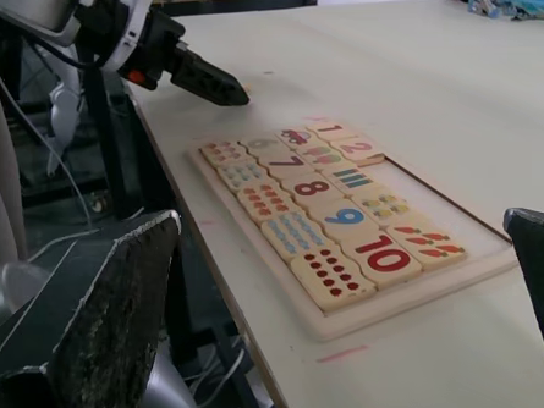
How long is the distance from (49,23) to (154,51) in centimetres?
8.0

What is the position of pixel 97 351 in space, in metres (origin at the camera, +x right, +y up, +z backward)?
(-0.024, -0.020, -0.066)

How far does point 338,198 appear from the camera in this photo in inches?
11.25

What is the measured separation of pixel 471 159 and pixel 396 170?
2.34 inches

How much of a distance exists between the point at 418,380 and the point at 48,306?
6.13 inches

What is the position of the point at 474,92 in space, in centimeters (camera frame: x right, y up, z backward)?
(19.9, 10.9, -45.5)

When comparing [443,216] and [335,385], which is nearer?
[335,385]

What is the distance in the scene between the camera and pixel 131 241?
3.09 inches

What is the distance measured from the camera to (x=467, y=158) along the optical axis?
0.339m

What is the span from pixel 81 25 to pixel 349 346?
1.036 feet

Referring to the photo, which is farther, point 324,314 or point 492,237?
point 492,237

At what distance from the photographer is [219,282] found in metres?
0.242

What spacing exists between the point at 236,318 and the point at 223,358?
88.3 centimetres

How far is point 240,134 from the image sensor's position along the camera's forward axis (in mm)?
383

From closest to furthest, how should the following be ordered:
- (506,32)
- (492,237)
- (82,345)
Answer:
(82,345) → (492,237) → (506,32)

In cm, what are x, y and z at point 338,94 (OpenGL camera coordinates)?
(6.4, 10.6, -45.9)

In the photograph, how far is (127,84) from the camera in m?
0.500

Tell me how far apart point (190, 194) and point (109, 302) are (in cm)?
23.5

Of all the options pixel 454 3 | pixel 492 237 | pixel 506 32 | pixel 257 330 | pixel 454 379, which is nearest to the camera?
pixel 454 379

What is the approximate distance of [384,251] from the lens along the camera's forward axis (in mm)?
241

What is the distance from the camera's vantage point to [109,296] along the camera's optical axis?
0.070 metres

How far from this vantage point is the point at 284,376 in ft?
0.609
